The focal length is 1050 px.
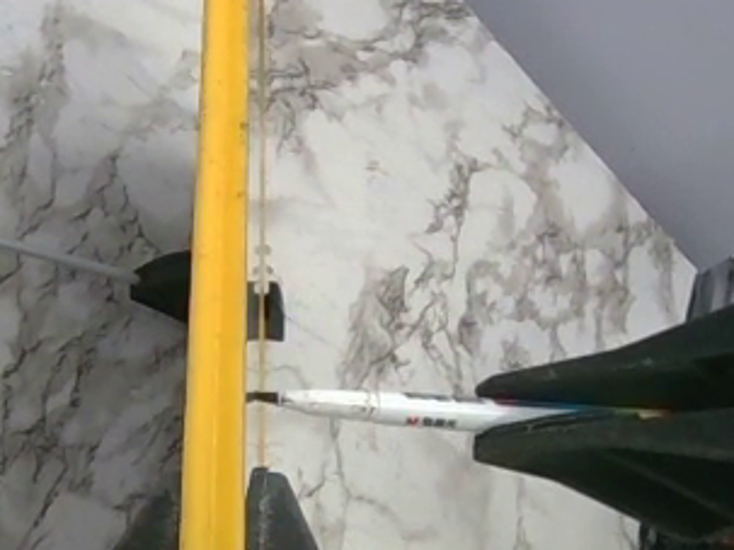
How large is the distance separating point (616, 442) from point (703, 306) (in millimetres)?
556

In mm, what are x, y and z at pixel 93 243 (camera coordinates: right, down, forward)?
(-115, -13, 435)

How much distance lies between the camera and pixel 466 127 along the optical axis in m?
0.709

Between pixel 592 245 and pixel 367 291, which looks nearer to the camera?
pixel 367 291

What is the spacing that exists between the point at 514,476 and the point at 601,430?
268 millimetres

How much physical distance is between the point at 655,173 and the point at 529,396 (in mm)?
591

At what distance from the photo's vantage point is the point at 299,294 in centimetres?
51.1

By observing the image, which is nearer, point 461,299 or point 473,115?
point 461,299

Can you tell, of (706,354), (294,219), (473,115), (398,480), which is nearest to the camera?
(706,354)

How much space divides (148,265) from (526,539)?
0.794 ft

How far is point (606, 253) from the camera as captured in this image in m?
0.758

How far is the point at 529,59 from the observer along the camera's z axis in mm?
842

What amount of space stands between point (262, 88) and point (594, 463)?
334 millimetres

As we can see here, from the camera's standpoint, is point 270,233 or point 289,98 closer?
point 270,233

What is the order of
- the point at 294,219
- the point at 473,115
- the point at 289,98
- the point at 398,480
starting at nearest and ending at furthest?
1. the point at 398,480
2. the point at 294,219
3. the point at 289,98
4. the point at 473,115

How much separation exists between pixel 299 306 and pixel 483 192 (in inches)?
8.45

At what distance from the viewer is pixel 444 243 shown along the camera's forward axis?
2.039 feet

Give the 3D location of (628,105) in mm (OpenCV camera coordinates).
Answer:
(198, -128, 839)

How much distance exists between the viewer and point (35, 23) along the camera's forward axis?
479 mm

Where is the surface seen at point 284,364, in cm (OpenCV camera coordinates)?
(-3.8, 4.1, 47.9)

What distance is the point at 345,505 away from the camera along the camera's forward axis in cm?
46.2

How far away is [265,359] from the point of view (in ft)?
1.529

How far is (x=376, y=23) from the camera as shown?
69.7 centimetres
